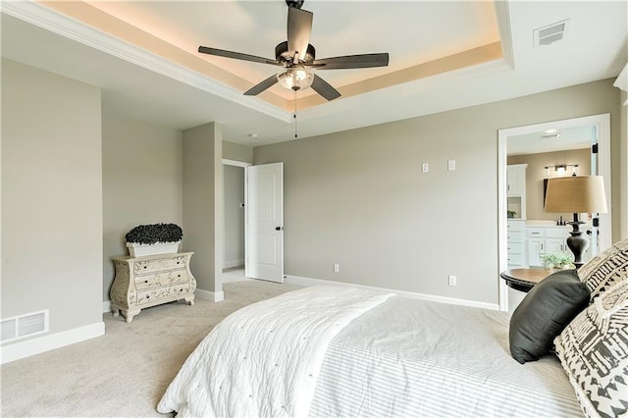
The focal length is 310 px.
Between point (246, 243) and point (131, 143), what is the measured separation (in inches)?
97.8

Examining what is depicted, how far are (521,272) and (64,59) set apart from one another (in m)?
4.21

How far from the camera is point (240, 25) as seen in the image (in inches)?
105

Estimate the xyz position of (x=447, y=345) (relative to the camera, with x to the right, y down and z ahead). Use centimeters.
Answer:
(56, 57, 131)

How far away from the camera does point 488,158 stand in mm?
3570

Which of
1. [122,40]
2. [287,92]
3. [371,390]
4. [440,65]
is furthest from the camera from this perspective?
[287,92]

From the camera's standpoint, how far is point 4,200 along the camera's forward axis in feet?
8.23

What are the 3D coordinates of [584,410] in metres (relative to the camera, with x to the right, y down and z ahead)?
(0.75, 0.56, 0.87)

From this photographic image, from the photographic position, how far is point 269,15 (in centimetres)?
253

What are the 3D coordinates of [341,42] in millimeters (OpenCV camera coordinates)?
(262, -1556, 2938)

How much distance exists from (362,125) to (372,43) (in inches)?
59.3

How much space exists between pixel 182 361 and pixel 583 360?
97.8 inches

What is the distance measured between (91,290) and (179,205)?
1.78 meters

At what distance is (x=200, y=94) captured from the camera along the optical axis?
325 centimetres

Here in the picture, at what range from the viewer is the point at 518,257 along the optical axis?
5.72 meters

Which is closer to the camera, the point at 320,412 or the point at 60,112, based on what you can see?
the point at 320,412

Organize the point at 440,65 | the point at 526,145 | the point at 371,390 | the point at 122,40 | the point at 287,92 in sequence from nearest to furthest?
the point at 371,390 < the point at 122,40 < the point at 440,65 < the point at 287,92 < the point at 526,145

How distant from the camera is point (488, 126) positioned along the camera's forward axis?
357 centimetres

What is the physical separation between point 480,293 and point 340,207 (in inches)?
84.5

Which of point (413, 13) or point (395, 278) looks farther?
point (395, 278)

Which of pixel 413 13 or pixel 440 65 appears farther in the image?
pixel 440 65

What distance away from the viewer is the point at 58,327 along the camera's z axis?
109 inches

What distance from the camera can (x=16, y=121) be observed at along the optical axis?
2570 mm
